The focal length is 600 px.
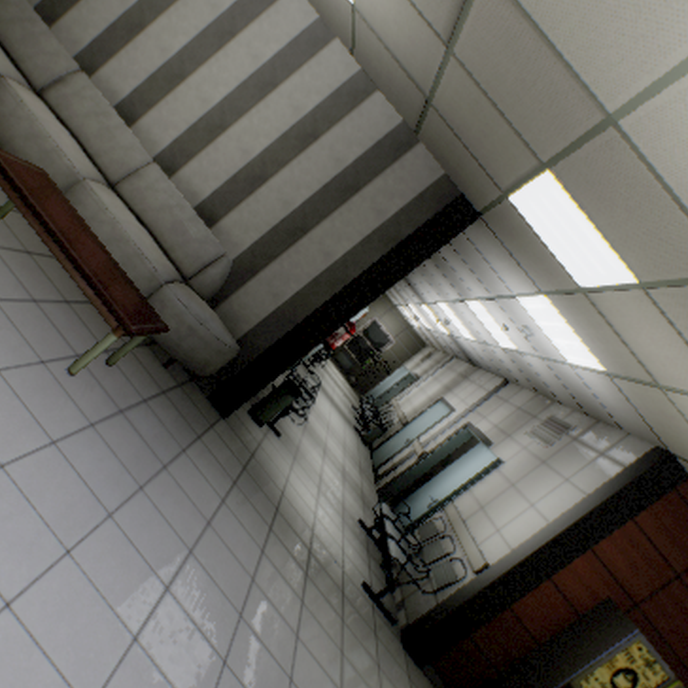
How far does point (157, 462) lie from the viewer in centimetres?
415

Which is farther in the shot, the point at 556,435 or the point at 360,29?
the point at 556,435

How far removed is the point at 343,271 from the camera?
6114 mm

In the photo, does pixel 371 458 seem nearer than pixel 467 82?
No

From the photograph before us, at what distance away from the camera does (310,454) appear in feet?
28.6

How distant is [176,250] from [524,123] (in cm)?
347

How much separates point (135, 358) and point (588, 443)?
5449 mm

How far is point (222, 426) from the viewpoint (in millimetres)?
5976

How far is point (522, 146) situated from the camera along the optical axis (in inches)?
163

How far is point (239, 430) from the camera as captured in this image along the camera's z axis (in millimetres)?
6405

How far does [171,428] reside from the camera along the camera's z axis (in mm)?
4776

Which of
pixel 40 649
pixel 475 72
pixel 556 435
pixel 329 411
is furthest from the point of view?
pixel 329 411

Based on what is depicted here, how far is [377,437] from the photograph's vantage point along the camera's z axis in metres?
14.8

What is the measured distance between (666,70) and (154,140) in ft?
16.0

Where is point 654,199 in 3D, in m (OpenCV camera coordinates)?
(1.60, -0.76, 3.27)

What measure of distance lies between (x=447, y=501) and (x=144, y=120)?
6.12 metres

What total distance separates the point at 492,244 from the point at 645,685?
13.9 feet

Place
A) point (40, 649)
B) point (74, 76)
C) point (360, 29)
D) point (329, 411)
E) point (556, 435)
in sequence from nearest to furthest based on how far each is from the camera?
point (40, 649), point (360, 29), point (74, 76), point (556, 435), point (329, 411)

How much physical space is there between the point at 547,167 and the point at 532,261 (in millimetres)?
1701

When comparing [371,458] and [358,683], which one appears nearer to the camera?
[358,683]

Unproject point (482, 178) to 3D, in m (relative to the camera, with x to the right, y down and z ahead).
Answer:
(1.17, -1.42, 5.25)

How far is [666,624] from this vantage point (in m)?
6.32

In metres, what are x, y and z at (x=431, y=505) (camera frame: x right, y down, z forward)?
(1.18, 2.22, 8.53)
